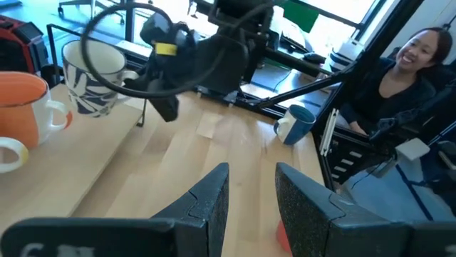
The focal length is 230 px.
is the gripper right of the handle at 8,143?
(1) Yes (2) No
1
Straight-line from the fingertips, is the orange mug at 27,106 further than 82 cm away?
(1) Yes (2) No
2
